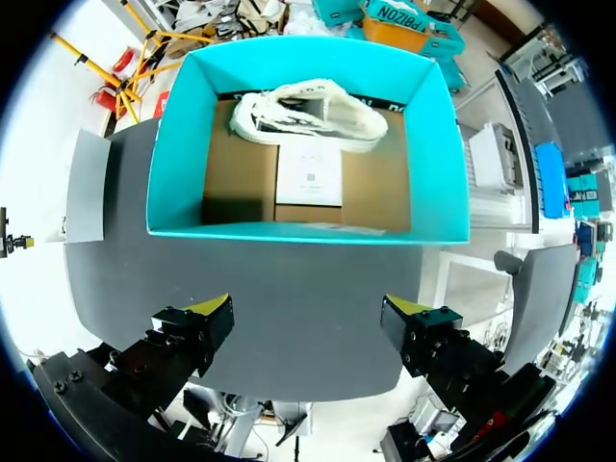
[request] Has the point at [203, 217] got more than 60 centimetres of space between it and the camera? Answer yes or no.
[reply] No
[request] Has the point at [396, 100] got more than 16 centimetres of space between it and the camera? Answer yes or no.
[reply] Yes
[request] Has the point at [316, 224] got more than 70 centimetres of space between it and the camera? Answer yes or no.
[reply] No
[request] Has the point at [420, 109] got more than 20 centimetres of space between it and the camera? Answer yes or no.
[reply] Yes
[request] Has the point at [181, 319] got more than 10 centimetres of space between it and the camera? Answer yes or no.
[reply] No
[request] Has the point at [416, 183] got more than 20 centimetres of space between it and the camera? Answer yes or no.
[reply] Yes
